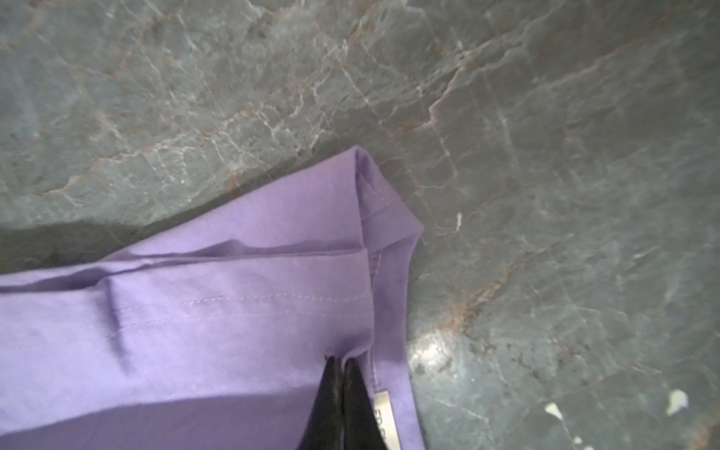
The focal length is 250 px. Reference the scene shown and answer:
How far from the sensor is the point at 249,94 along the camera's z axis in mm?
94

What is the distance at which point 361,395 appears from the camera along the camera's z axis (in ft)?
0.237

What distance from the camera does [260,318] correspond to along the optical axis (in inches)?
4.06

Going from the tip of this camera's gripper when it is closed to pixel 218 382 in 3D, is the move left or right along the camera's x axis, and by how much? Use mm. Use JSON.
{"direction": "left", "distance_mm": 53}

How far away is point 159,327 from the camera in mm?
104

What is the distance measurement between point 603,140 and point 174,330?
0.579 feet

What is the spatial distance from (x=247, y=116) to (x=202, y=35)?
0.030m

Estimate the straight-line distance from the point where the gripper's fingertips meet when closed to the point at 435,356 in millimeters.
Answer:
40

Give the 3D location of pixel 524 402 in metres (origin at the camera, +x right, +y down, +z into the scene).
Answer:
(0.075, 0.069, 0.105)

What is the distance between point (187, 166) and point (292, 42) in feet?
0.192

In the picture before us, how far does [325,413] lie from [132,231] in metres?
0.099

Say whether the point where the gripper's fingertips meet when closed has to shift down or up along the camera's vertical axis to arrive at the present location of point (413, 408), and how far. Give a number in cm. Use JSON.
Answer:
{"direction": "down", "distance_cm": 2.2}

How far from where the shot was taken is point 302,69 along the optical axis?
3.60 inches

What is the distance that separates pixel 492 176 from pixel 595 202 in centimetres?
3.9

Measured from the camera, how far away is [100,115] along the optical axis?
3.83 inches

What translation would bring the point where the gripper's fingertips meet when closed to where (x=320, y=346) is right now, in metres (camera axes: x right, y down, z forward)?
(-0.009, -0.004, 0.009)

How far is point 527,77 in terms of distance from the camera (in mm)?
88

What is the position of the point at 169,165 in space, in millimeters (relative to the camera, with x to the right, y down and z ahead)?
(-68, -22, 99)

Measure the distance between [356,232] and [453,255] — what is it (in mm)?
39

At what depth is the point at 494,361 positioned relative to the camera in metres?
0.103

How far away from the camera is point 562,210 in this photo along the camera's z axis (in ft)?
0.307

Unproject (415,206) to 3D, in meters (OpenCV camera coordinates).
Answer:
(0.027, -0.007, 0.096)
